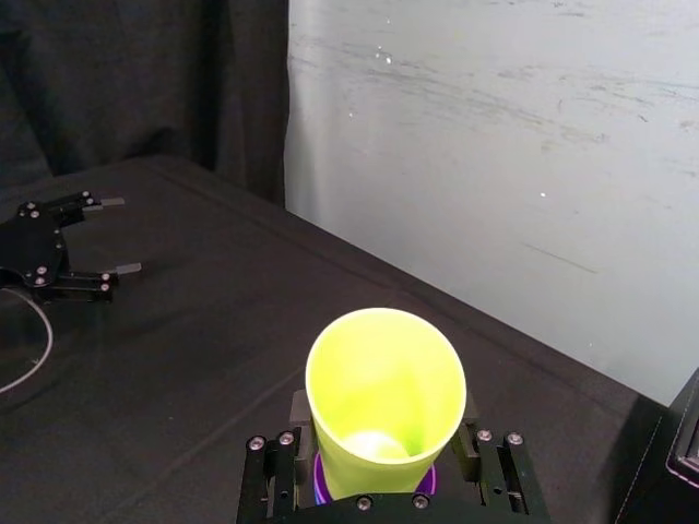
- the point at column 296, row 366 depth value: 403 mm
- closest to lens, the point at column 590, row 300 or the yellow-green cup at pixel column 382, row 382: The yellow-green cup at pixel column 382, row 382
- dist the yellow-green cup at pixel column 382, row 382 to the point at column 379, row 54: 699 mm
